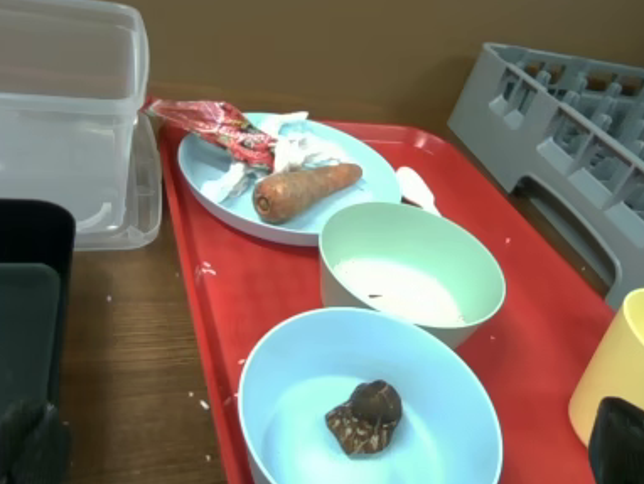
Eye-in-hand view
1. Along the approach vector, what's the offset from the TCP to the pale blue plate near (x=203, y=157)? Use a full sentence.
The fingertips would come level with the pale blue plate near (x=203, y=157) after a forward move of 35.0 centimeters.
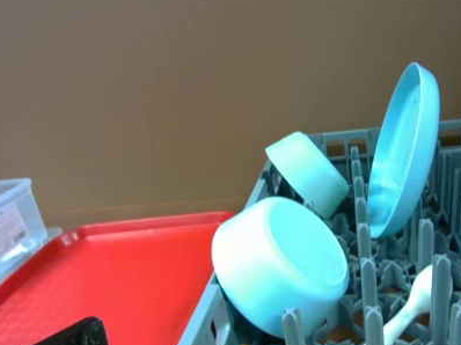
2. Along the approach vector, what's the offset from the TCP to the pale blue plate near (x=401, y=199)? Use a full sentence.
The fingertips would come level with the pale blue plate near (x=401, y=199) after a forward move of 22.9 centimeters.
